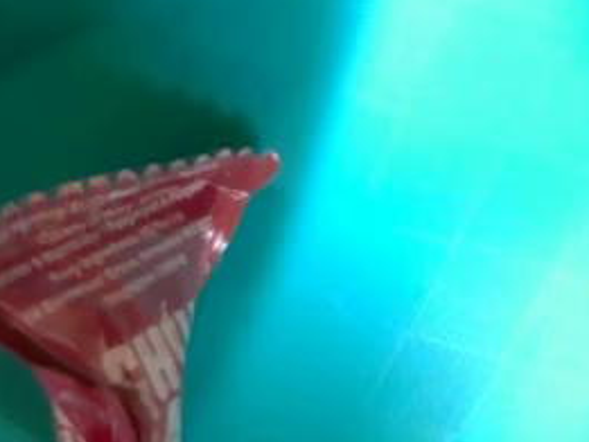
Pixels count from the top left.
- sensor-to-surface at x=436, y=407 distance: 10.2 centimeters
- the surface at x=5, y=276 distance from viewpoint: 8.1 centimeters
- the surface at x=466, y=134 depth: 8.8 centimeters
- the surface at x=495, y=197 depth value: 9.2 centimeters
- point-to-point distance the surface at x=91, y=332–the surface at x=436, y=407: 4.8 centimeters
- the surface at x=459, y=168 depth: 8.9 centimeters
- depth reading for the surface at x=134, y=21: 7.7 centimeters
